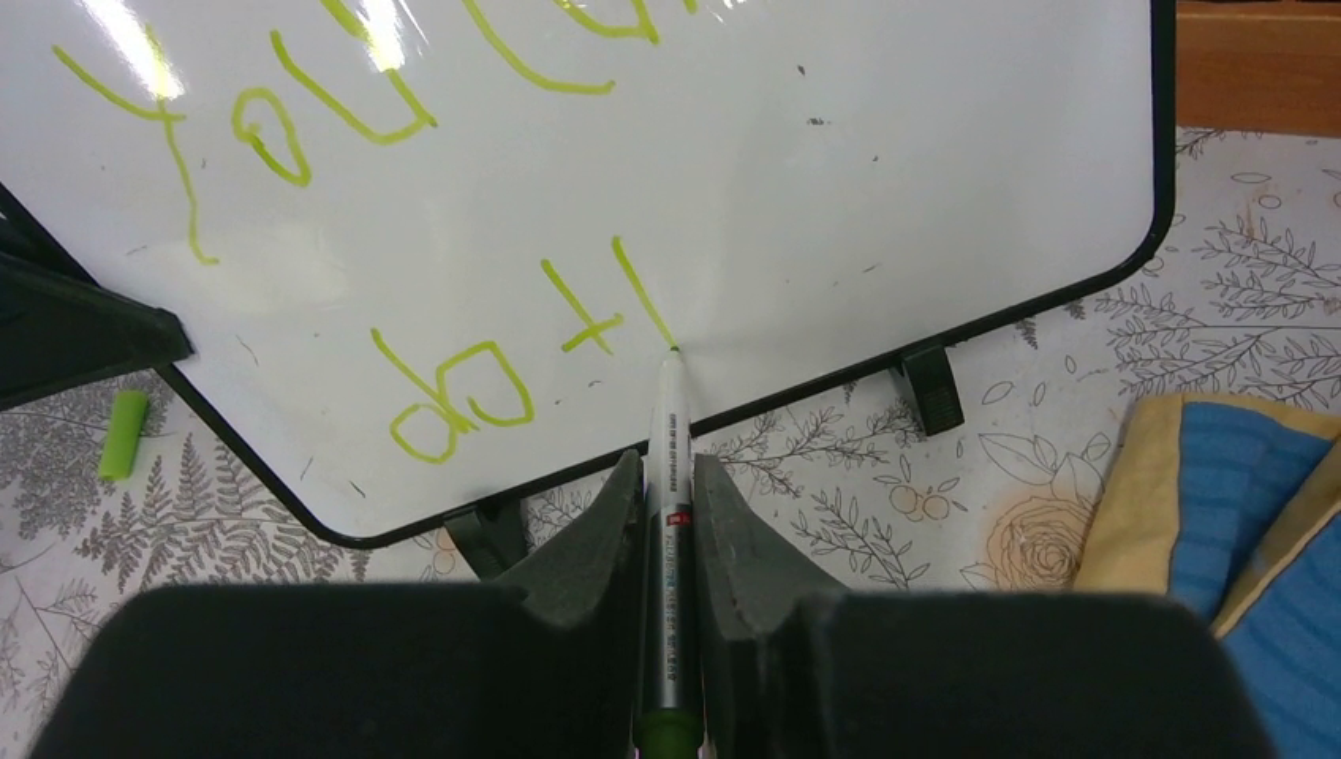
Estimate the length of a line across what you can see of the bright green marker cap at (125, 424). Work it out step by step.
Physical size ≈ 4.4 cm
Edge pixels: (112, 480), (133, 391)
Size in the image = √((133 - 112)² + (480 - 391)²) = 91 px
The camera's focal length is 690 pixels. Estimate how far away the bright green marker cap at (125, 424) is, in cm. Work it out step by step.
Distance = focal length · physical size / size in the image = 690 · 4.4 / 91 = 33.4 cm
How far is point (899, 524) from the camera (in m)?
0.227
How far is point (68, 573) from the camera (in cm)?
30.4
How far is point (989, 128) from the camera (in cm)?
18.7
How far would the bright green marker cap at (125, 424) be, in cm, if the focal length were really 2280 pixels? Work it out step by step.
Distance = focal length · physical size / size in the image = 2280 · 4.4 / 91 = 110.2 cm
